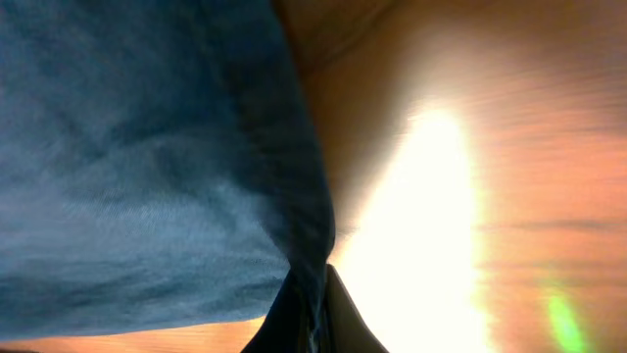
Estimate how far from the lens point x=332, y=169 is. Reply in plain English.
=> About 3.1 inches.
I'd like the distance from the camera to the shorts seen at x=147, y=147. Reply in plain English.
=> Somewhere near 3.1 inches.
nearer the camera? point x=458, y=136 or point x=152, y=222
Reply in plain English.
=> The closer one is point x=458, y=136.
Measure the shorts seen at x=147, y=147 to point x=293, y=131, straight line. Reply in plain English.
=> 1.4 inches
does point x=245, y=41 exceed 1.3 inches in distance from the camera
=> yes
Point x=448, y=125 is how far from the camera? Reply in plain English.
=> Maybe 2.6 inches.
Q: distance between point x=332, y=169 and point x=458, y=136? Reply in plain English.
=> I get 1.1 inches.
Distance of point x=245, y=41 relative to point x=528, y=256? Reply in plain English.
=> Just about 3.6 inches.
